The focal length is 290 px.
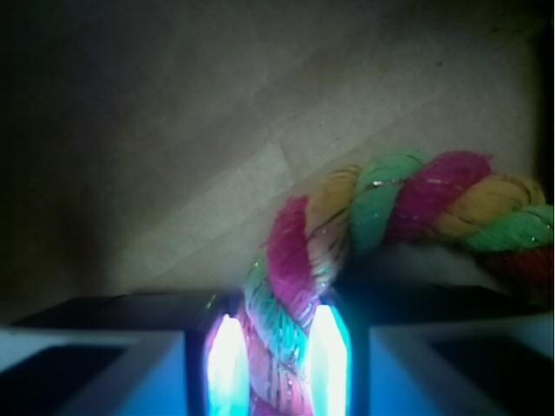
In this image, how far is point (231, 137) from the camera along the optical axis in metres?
0.071

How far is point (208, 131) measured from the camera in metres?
0.070

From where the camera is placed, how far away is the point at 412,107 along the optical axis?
67 mm

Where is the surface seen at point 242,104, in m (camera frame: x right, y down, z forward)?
(-0.005, -0.026, 0.070)

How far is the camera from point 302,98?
0.069 m

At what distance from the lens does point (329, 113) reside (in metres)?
0.069

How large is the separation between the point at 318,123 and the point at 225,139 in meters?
0.023

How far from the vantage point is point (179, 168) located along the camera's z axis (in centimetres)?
7.1

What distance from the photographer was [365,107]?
0.068m

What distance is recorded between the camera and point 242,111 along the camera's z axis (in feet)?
0.230

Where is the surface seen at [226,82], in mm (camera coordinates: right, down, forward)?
(-9, -32, 70)

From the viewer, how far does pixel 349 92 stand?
0.069 meters

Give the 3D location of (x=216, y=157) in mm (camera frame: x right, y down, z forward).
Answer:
(-12, -14, 71)

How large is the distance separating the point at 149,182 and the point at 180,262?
0.022 metres
